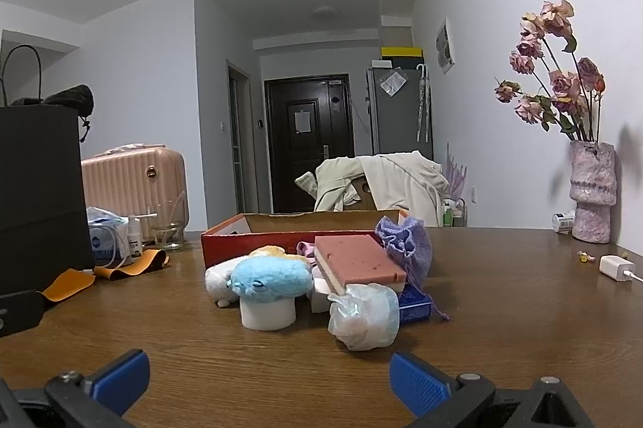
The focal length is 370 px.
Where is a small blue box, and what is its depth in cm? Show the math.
Location: (414, 305)
Opposite edges: (414, 287), (416, 321)
Size in pixels = √((416 − 414)² + (321 − 287)²) = 34 px
Real size ≈ 3.6 cm
Distance from the camera = focal length × real size ÷ size in pixels = 370 × 3.6 ÷ 34 = 39.2 cm
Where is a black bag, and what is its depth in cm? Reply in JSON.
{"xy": [9, 164], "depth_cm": 45.8}
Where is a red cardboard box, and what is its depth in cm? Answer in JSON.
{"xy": [241, 236], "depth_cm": 54.2}
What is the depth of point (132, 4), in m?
2.692
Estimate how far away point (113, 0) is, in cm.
257.2
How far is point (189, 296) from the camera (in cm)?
50.3
